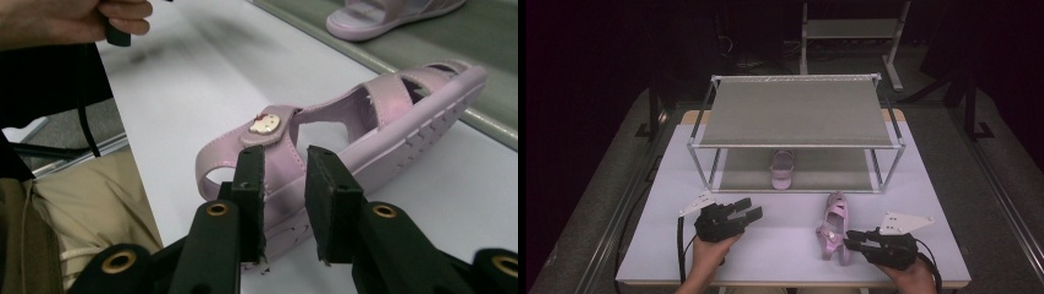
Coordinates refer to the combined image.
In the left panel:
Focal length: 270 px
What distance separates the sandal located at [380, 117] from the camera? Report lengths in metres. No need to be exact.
0.12
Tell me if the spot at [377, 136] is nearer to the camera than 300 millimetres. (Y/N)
Y
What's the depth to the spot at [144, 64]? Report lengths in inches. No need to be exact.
13
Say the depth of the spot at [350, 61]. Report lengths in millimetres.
265
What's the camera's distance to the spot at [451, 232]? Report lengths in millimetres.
146
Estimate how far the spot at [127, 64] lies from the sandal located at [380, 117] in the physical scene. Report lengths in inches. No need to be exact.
13
